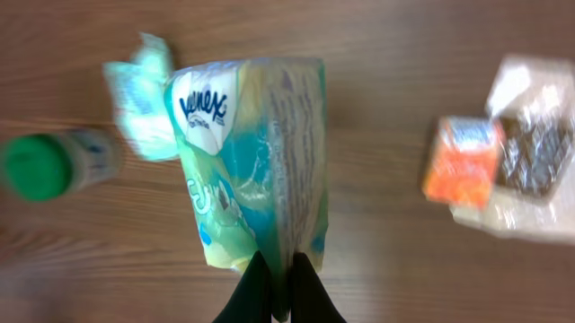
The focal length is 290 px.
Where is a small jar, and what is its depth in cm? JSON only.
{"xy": [57, 162], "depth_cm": 28.2}
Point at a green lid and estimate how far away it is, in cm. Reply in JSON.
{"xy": [37, 161], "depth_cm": 28.2}
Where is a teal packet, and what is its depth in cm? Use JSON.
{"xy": [137, 79], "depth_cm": 29.8}
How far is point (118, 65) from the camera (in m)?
0.32
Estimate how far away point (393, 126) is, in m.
0.29
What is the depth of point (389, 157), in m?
0.30
